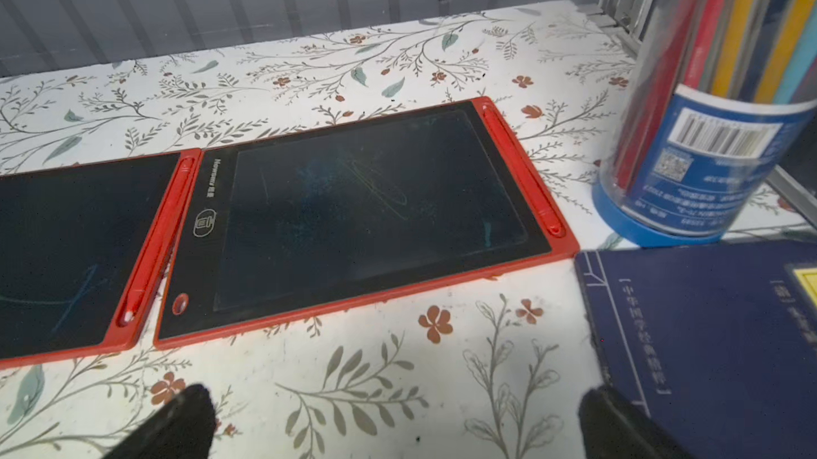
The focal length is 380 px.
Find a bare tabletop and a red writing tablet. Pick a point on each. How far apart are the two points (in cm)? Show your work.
Bare tabletop: pixel (405, 315), depth ≈ 18.3 cm
Red writing tablet: pixel (371, 210), depth ≈ 22.3 cm
Difference in the image plane ≈ 5.0 cm
Depth difference = 22.3 - 18.3 = 4.0 cm
Distance = √(difference in the image plane² + depth difference²) = √(5.0² + 4.0²) = 6.4 cm
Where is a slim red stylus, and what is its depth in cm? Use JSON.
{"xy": [522, 169], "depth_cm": 23.8}
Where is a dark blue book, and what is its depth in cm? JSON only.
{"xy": [727, 357], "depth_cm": 15.0}
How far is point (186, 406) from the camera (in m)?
0.08
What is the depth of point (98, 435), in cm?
15.8
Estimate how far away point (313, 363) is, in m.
0.17
